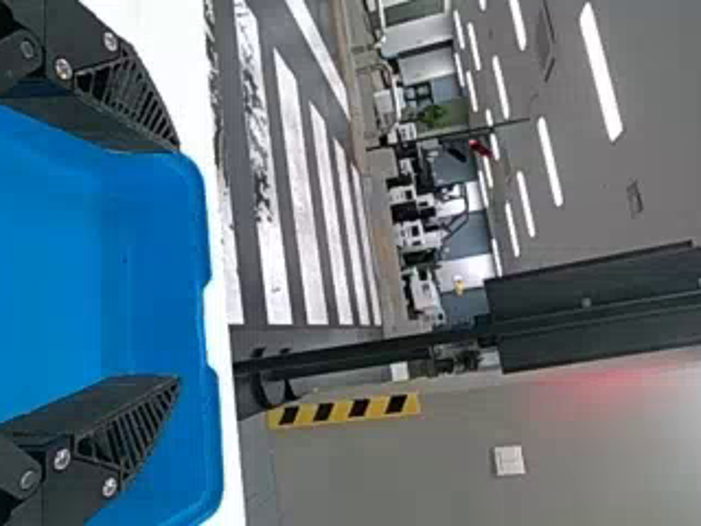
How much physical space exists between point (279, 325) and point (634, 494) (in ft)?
6.507

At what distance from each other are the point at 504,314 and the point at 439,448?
99.1 cm

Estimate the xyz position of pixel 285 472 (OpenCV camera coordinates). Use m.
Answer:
(-0.335, 1.082, 2.450)

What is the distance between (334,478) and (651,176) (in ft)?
11.010

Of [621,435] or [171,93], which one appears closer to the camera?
[171,93]

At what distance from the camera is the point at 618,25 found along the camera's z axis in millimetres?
3844

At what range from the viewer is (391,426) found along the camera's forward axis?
2373 mm

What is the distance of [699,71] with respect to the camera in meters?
2.949

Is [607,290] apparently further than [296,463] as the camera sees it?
No

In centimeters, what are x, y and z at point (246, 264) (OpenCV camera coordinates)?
(-56.9, 0.6, 259.4)

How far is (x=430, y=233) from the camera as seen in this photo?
9.793 metres

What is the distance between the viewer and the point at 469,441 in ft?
7.480

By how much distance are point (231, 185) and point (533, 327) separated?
67.77 inches

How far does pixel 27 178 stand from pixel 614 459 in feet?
8.104

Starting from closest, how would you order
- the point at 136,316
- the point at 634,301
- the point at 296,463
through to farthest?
the point at 136,316
the point at 634,301
the point at 296,463

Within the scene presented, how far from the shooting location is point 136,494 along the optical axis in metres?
0.390

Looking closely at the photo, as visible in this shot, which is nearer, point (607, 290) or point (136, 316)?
point (136, 316)

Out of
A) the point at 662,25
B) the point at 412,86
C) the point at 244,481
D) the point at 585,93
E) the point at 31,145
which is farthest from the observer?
the point at 412,86

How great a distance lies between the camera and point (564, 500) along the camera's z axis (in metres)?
2.151

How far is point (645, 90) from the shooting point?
11.894 ft

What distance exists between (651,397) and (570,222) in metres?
4.311

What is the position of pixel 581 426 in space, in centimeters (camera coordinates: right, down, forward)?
(106.0, 75.0, 218.7)

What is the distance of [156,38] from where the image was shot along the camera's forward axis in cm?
58.5
